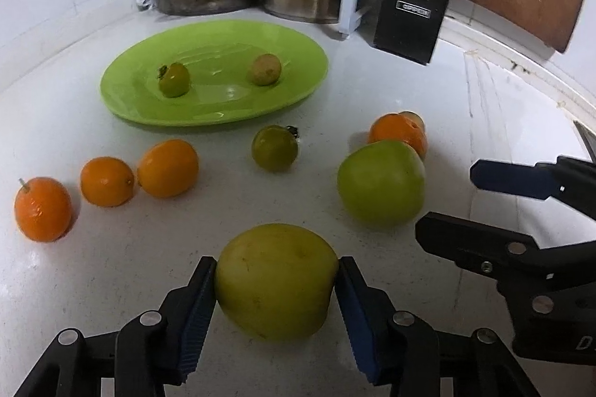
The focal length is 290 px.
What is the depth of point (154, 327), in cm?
6.9
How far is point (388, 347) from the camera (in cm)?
6.8
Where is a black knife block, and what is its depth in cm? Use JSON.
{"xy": [418, 12], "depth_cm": 27.8}
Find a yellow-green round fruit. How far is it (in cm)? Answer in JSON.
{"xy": [275, 274], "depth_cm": 9.4}
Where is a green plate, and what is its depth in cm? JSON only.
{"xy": [217, 51], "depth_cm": 29.4}
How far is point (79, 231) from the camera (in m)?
0.150
